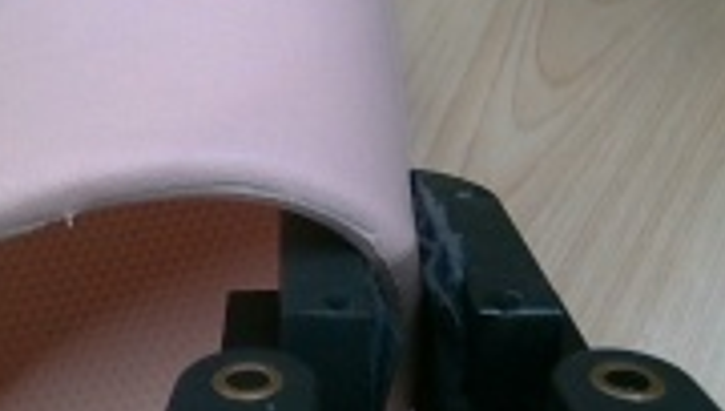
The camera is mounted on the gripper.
Quick sanity check: pixel 698,235 more than 30 cm out from the camera? Answer yes or no.
no
Find the depth of pixel 219,376. In cm, please. Just the number.
7.1
Give the depth of pixel 638,191 relative to the camera. In cm, please. Just the number.
20.5
